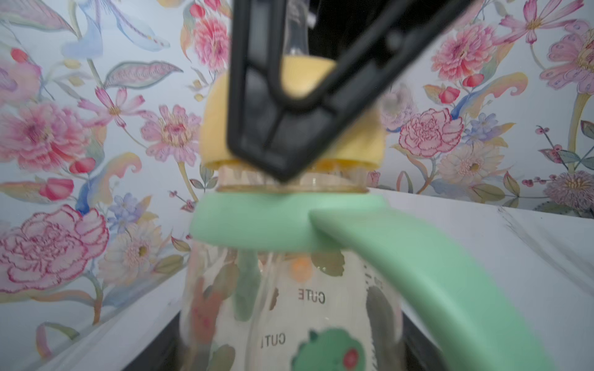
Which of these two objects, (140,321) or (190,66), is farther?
(190,66)

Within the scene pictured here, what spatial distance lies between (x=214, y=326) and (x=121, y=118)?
54.2cm

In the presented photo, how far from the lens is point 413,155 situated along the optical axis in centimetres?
64.4

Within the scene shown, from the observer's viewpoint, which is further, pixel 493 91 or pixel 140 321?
pixel 493 91

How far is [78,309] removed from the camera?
1.347 feet

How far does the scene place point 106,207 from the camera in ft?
1.43

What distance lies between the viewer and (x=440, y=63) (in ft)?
1.74

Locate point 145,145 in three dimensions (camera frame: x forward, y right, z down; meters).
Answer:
(0.477, -0.342, -0.076)

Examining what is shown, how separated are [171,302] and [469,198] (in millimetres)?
783

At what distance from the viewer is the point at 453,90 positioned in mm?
530

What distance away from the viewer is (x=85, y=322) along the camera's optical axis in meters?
0.42

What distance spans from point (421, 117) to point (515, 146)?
212 mm

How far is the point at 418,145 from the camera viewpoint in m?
0.62

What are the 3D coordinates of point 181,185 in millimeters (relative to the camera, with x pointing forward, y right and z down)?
(543, -294, 10)

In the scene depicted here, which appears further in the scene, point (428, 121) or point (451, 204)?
point (428, 121)

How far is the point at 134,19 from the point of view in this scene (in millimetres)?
440

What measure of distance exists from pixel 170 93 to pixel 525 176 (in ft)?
2.88
